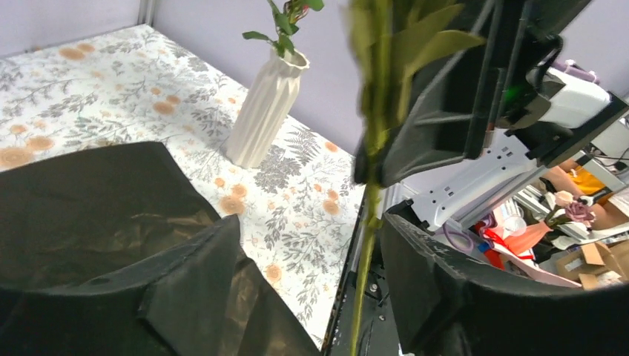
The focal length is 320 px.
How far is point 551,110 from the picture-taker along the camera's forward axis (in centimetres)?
39.2

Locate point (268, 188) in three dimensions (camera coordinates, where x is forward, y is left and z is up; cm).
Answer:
(64.5, 9.5, -1.3)

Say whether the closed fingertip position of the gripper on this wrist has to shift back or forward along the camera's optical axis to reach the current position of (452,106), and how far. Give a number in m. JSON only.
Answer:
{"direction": "forward", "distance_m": 0.023}

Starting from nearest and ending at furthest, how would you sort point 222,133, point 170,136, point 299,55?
point 299,55 → point 170,136 → point 222,133

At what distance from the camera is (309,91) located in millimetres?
840

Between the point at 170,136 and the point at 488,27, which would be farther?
the point at 170,136

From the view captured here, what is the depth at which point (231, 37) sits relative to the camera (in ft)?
2.68

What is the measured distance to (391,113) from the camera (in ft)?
0.41

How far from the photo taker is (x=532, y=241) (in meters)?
0.86

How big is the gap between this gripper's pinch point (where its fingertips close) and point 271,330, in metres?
0.37

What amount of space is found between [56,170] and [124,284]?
50.2 centimetres

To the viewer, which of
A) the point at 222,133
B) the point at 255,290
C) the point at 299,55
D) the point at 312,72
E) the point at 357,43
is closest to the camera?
the point at 357,43

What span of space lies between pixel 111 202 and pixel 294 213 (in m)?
0.31

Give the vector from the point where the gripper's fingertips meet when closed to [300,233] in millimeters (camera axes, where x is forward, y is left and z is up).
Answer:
(457, 27, -81)

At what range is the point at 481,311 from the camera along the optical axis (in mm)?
62

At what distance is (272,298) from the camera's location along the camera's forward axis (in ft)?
1.60

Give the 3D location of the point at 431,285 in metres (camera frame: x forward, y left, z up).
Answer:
(0.088, -0.032, -0.029)

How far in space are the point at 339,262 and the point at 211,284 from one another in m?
0.51

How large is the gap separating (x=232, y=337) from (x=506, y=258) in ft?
2.41

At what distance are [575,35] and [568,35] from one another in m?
0.01

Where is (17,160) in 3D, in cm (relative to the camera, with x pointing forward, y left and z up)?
(44.7, 42.3, 3.0)

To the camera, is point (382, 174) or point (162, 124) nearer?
point (382, 174)

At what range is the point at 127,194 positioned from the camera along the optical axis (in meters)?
0.48

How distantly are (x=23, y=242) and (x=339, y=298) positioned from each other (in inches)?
17.61

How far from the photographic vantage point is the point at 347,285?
571 mm

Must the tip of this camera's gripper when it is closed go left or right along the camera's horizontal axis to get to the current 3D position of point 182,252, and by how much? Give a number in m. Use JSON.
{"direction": "left", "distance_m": 0.038}
